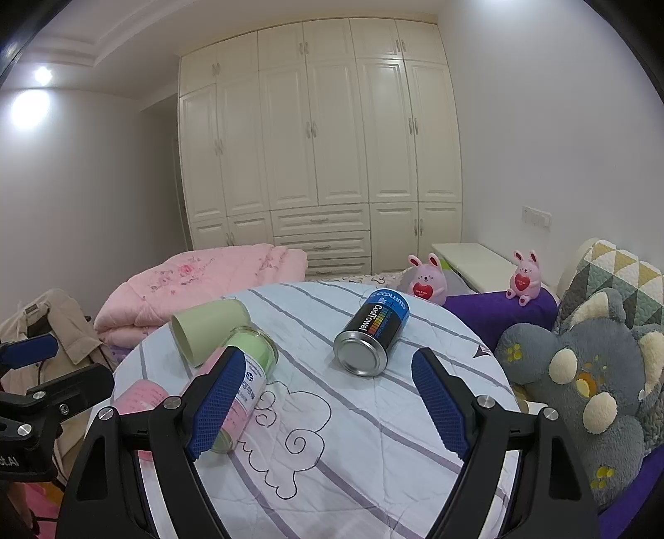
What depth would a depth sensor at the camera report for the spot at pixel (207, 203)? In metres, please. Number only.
1.99
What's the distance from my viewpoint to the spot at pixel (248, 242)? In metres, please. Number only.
2.10
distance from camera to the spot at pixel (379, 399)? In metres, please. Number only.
0.24
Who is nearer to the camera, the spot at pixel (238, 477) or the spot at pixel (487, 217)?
spot at pixel (238, 477)
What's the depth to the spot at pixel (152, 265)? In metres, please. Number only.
2.65
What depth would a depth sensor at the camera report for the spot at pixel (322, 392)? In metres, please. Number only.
0.26
